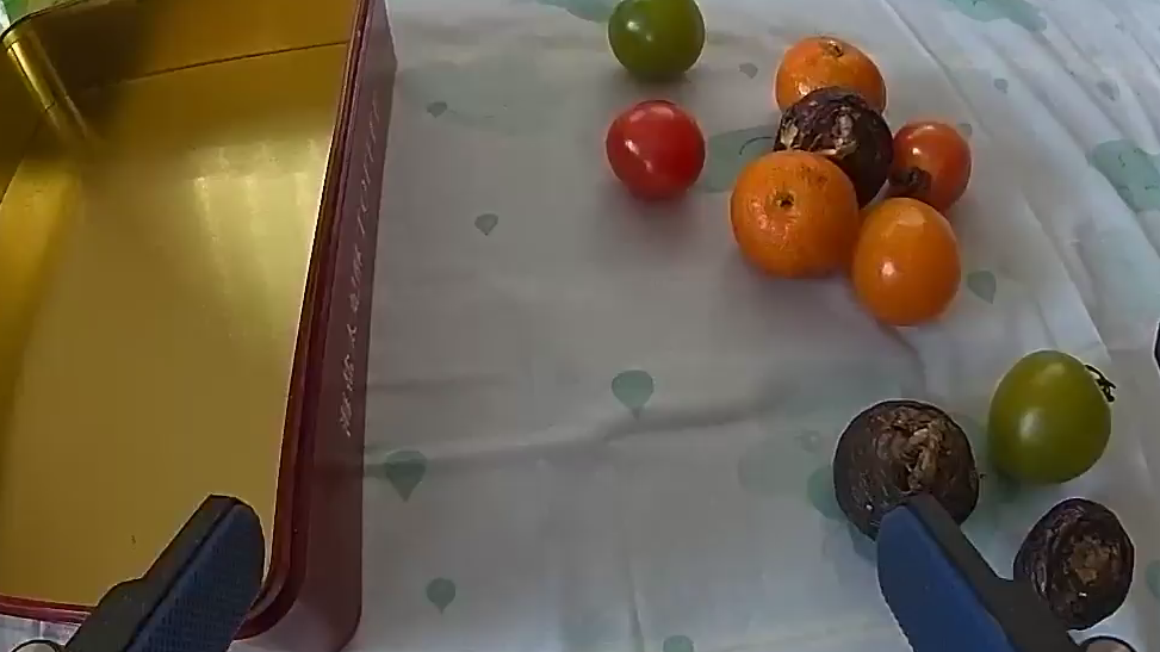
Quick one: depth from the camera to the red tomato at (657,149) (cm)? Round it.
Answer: 22
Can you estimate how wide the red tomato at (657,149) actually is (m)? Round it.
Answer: 0.03
